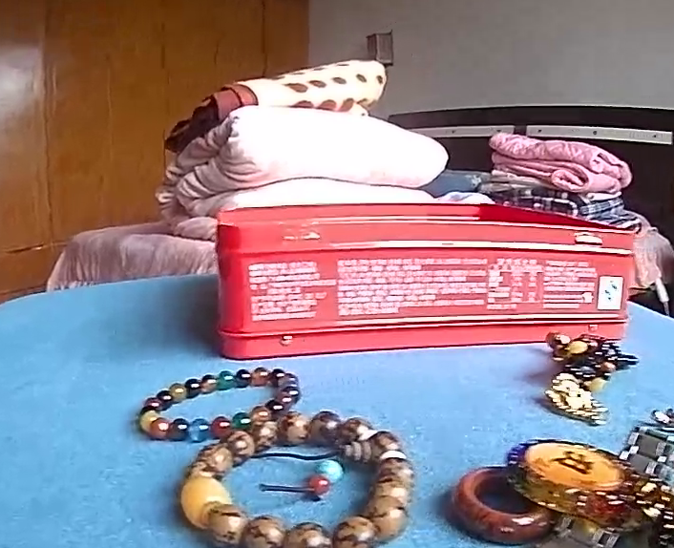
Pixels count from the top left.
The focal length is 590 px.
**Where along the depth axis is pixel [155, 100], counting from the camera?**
11.7 feet from the camera.

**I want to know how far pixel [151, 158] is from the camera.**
Pixel [151, 158] sits about 11.8 feet away.

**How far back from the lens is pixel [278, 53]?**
It's roughly 13.4 feet from the lens.

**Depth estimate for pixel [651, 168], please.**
The depth is 7.8 feet.

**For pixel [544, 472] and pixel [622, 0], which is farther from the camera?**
That's pixel [622, 0].

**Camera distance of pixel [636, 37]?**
About 7.9 feet.

